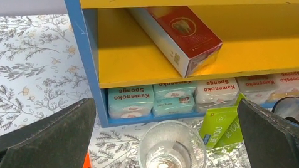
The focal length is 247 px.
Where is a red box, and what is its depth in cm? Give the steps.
Position in the image: (177, 37)
Edges: (156, 46), (196, 14)
Apparent size = sqrt((196 - 156)^2 + (46 - 14)^2) = 51 px
Actual size: about 6.7 cm
Depth = focal length * actual size / apparent size = 247 * 6.7 / 51 = 32.4 cm
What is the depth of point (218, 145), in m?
0.37
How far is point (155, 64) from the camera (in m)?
0.32
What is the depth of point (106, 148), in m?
0.40
